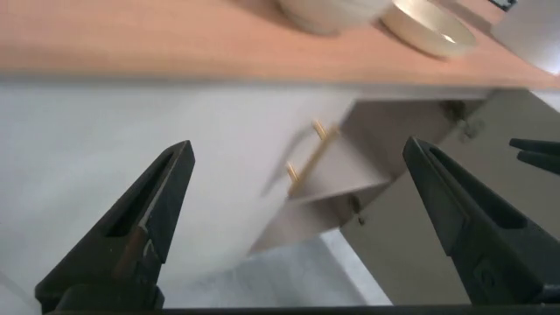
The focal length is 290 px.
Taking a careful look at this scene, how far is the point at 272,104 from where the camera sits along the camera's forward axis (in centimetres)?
25.8

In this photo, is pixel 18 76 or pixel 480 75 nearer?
pixel 18 76

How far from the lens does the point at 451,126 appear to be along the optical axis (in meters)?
0.615

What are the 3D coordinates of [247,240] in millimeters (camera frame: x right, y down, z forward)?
(-70, 169, 604)

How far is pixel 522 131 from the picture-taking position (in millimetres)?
522

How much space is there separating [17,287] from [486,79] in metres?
0.646

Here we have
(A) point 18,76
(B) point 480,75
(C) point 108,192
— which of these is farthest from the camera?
(B) point 480,75

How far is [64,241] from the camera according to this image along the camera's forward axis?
30.1 centimetres

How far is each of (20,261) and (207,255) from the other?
12.38 inches

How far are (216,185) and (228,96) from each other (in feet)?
0.465

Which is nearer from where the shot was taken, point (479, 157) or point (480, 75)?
point (480, 75)

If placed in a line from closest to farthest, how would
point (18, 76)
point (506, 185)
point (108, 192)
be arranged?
point (18, 76), point (108, 192), point (506, 185)

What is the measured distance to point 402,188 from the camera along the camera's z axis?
0.738 metres

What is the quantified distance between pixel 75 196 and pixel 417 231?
0.739m

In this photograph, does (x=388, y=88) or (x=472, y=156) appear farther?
(x=472, y=156)

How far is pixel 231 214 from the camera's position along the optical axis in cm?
44.3

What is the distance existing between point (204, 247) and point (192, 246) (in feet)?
0.108

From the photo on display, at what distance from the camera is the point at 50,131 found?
0.600ft

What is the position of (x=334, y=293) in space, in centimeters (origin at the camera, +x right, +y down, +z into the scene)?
(17.8, 43.7, 93.2)

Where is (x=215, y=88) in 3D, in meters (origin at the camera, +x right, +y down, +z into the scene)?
(-0.048, -0.053, 0.214)

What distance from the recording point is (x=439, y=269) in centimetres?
71.3

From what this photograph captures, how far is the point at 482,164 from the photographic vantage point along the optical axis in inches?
23.02

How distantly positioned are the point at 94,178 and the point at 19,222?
0.268ft
